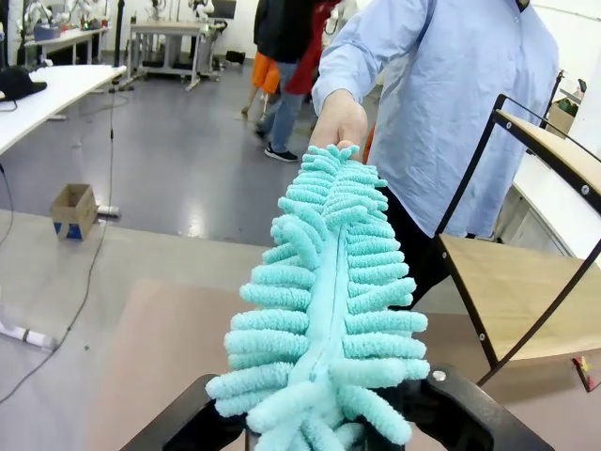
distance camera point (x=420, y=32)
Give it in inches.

20.7 inches

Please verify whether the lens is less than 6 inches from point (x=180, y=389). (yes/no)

no

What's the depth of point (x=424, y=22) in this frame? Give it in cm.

50.9 centimetres

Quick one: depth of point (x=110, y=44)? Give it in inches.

176.4 inches

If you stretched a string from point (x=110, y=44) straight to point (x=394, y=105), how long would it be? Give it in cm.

615.8 centimetres

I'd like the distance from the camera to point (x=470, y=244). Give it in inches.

16.8 inches

